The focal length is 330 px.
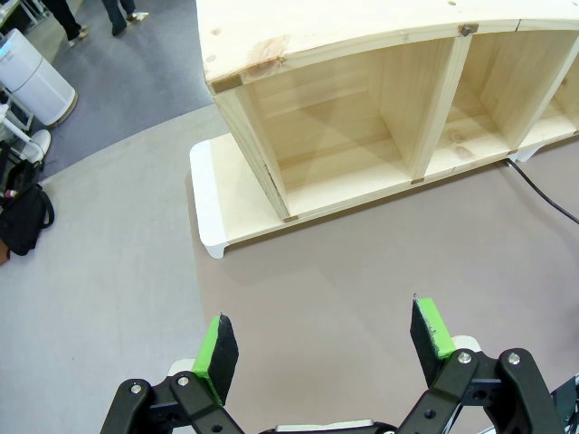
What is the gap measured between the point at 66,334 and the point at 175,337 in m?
0.296

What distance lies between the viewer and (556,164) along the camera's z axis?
1.557 feet

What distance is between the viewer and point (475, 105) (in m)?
0.468

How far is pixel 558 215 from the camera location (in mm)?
444

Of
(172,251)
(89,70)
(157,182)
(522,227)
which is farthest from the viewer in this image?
(89,70)

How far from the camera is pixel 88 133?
4.879ft

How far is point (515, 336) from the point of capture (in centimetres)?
39.8

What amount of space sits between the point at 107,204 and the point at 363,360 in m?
0.607

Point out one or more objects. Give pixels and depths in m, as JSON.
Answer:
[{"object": "white base board", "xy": [206, 203], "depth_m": 0.504}]

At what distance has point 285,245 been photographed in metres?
0.513

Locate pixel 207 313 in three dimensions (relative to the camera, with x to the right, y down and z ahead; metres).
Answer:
(-0.130, 0.146, 0.499)

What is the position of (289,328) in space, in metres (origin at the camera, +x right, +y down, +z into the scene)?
(0.001, 0.157, 0.467)

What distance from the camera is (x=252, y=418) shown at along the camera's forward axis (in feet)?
1.396

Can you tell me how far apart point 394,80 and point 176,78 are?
143.0cm

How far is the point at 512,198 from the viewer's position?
18.59 inches

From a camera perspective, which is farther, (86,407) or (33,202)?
(33,202)

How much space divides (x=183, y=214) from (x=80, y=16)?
308.4cm

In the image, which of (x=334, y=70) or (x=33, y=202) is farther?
(x=33, y=202)
